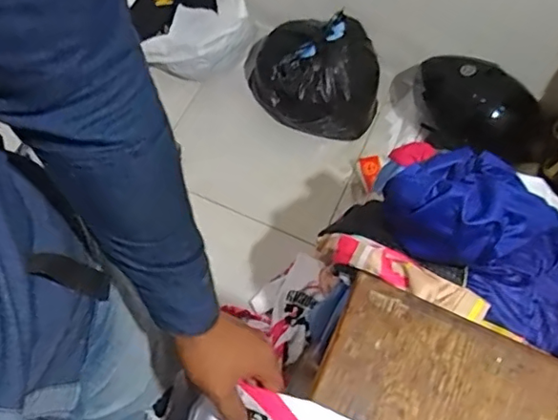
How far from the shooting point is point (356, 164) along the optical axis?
1520 mm

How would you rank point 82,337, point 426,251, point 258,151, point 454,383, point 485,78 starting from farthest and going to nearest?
1. point 258,151
2. point 485,78
3. point 426,251
4. point 454,383
5. point 82,337

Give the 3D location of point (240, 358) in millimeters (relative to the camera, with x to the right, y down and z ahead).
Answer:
(-36, 140, 535)

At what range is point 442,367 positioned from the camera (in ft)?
1.855

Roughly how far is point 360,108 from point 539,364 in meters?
1.027

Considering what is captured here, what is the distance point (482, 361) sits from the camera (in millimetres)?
571

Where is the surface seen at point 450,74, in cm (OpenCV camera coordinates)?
(43.9, -34.6, 143.1)

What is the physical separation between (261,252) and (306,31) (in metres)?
0.592

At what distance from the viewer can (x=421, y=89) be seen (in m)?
1.511

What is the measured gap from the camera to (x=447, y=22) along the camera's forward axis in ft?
4.751

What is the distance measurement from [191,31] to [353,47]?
0.452m

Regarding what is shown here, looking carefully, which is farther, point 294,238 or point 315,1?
point 315,1

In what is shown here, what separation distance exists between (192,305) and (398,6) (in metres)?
1.248

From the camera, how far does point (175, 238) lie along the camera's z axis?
45.7 centimetres

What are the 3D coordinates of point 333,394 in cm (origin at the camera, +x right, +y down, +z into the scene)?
(5.2, 17.7, 54.5)

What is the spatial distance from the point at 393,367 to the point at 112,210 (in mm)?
322

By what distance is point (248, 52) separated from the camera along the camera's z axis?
1.715 metres

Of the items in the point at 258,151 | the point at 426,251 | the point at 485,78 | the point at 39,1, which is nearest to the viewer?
the point at 39,1

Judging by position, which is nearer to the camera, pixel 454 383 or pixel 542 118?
pixel 454 383

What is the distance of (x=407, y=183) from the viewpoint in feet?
2.597

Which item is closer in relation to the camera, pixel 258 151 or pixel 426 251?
pixel 426 251

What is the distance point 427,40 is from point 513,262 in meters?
0.885

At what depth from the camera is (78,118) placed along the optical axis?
1.150 feet
